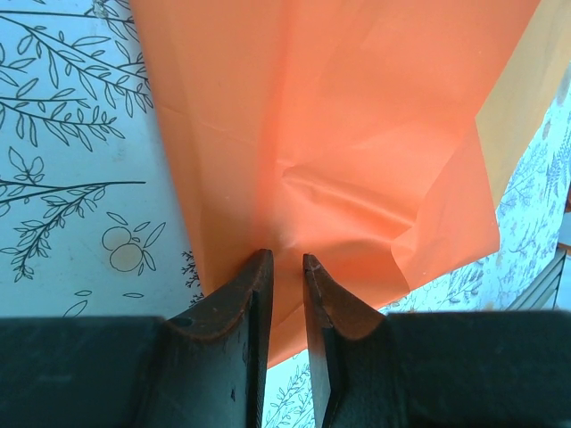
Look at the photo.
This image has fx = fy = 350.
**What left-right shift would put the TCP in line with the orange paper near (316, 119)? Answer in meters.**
0.013 meters to the right.

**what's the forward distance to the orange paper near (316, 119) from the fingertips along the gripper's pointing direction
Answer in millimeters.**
47 millimeters.

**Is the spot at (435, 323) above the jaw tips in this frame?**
No.

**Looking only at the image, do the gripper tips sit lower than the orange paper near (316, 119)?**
Yes.

